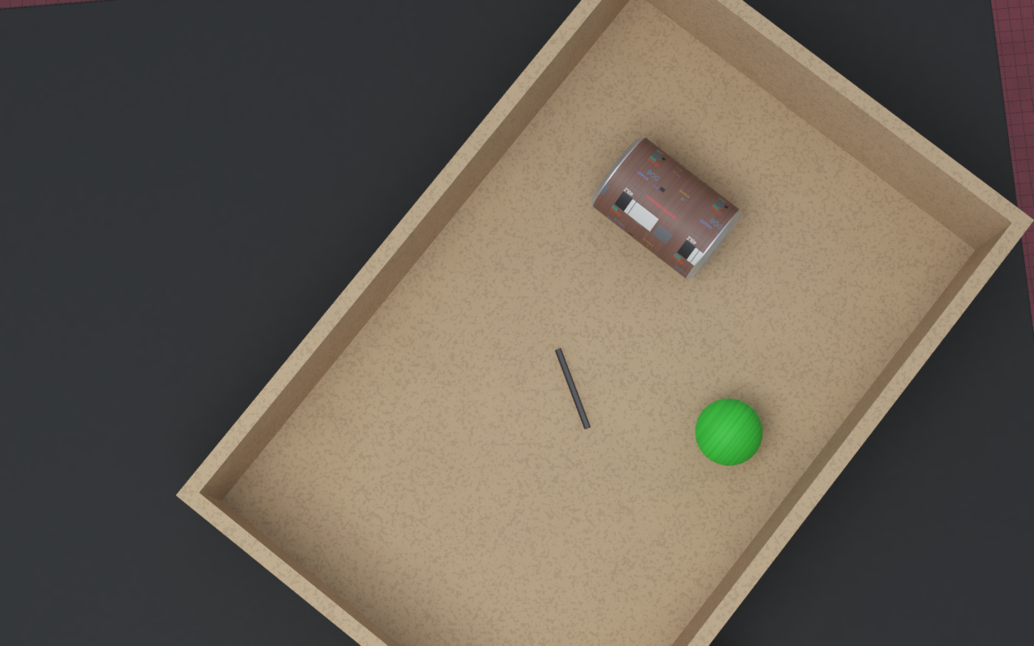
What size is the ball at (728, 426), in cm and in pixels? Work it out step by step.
Physical span ≈ 5.6 cm
Opposite edges: (728, 398), (728, 465)
Span in pixels = 465 - 398 = 67 px
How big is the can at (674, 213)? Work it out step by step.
Physical span ≈ 11.1 cm
Opposite edges: (612, 166), (717, 247)
Span in pixels = sqrt((717 - 612)^2 + (247 - 166)^2) = 133 px
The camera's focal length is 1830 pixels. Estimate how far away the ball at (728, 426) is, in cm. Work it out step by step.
Depth = focal length * physical span / span in pixels = 1830 * 5.6 / 67 = 153.0 cm
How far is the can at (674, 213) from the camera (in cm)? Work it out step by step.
Depth = focal length * physical span / span in pixels = 1830 * 11.1 / 133 = 152.7 cm
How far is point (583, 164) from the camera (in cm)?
160.2
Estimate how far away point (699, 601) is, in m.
1.545
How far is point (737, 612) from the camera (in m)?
1.547
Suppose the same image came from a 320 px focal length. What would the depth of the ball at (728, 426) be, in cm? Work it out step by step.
Depth = focal length * physical span / span in pixels = 320 * 5.6 / 67 = 26.7 cm
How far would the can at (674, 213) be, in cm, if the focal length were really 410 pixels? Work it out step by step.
Depth = focal length * physical span / span in pixels = 410 * 11.1 / 133 = 34.2 cm
